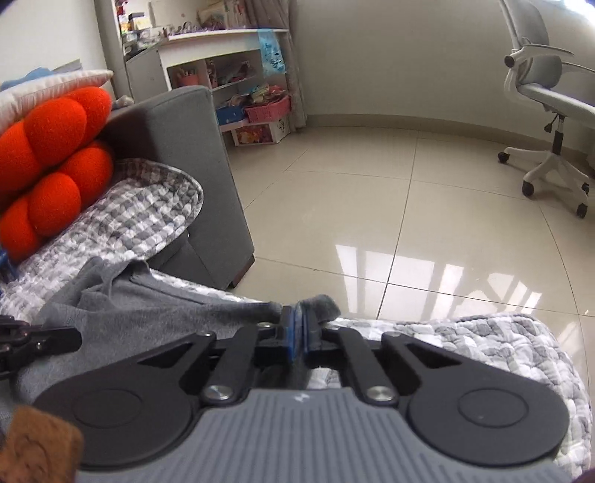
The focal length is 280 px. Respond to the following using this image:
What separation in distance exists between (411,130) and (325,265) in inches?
50.96

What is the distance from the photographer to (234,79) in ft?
4.731

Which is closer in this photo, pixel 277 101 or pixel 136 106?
pixel 136 106

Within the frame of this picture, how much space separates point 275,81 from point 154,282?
171.5 centimetres

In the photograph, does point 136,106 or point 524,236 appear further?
point 524,236

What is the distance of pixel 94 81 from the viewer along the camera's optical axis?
1.342 ft

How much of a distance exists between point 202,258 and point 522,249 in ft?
3.089

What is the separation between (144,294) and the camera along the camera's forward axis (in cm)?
21.2

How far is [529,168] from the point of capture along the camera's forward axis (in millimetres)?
1027

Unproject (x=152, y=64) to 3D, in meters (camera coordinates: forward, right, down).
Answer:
(0.788, -0.567, -0.709)

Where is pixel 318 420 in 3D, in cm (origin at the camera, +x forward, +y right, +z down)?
(4.7, 0.4, 3.5)

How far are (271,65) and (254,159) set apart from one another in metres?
0.557

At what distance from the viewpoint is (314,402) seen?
0.052 metres

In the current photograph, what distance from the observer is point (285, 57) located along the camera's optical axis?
4.745 ft

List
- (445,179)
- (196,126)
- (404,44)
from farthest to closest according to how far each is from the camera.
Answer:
1. (404,44)
2. (445,179)
3. (196,126)

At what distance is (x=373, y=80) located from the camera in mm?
1468

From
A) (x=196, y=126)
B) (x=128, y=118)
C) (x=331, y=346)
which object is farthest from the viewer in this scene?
(x=196, y=126)

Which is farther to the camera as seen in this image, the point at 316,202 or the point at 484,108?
the point at 484,108

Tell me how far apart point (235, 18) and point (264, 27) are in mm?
206

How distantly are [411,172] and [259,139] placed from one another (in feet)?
3.291

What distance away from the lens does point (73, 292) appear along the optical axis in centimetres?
19.1

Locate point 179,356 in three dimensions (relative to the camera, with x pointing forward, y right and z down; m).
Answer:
(0.074, -0.037, 0.034)

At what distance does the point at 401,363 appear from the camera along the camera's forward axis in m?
0.073
